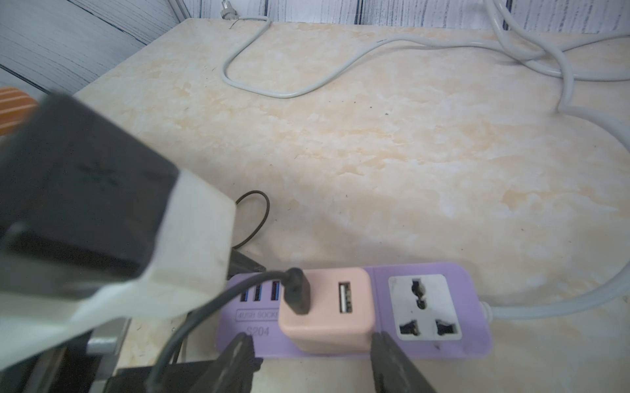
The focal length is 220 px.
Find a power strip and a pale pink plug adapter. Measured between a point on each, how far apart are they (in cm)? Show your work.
Power strip: pixel (449, 332), depth ≈ 11.0 cm
Pale pink plug adapter: pixel (335, 329), depth ≈ 9.0 cm
Gap across the image ≈ 6.0 cm
Depth gap = 11.0 − 9.0 = 2.0 cm
Straight-line distance = √(gap across the image² + depth gap²) = √(6.0² + 2.0²) = 6.3 cm
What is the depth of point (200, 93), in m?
0.339
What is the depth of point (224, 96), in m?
0.325
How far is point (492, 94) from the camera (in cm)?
23.9
